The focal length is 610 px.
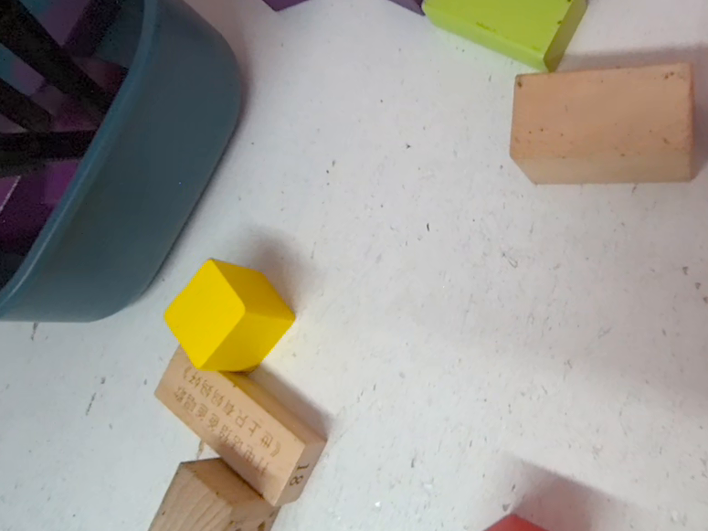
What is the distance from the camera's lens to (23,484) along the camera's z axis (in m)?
0.346

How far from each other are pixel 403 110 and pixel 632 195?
107mm

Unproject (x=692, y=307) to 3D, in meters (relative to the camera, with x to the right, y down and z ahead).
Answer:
(0.116, 0.014, 0.191)

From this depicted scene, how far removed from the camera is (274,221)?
0.294 metres

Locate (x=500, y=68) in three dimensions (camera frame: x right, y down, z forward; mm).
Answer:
(62, -77, 246)

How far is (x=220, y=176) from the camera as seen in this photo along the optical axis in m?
0.317

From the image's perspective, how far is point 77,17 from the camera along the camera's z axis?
1.199 ft

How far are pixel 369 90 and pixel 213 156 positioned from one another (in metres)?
0.077

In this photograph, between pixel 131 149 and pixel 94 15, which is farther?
pixel 94 15

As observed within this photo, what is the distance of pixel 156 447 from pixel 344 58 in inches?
7.22

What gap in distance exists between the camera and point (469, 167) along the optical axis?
246 millimetres

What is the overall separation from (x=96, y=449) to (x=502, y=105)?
238 mm

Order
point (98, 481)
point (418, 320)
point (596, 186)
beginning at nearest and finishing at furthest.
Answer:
point (596, 186) < point (418, 320) < point (98, 481)

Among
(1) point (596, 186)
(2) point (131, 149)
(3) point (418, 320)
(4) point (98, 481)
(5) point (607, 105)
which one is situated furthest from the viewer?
(4) point (98, 481)

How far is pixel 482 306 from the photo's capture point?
233 millimetres

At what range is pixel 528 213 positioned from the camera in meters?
0.229

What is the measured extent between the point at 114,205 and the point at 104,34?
0.145 meters

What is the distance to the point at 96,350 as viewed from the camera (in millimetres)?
337

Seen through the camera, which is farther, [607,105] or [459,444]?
[459,444]

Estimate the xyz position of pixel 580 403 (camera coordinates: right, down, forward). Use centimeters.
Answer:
(8.0, 4.6, 20.7)

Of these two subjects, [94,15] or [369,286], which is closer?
[369,286]

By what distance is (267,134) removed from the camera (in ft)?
1.005

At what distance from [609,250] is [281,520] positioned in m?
0.164
